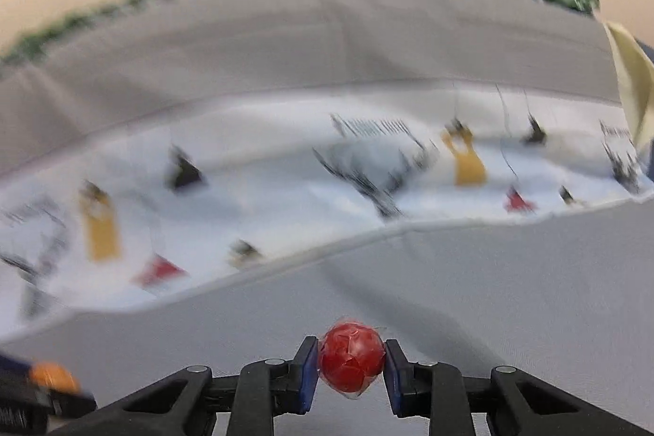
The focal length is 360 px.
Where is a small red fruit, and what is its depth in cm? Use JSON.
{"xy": [351, 363], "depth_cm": 12.5}
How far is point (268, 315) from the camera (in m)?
0.373
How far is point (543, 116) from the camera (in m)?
0.555
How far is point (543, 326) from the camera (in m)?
0.308
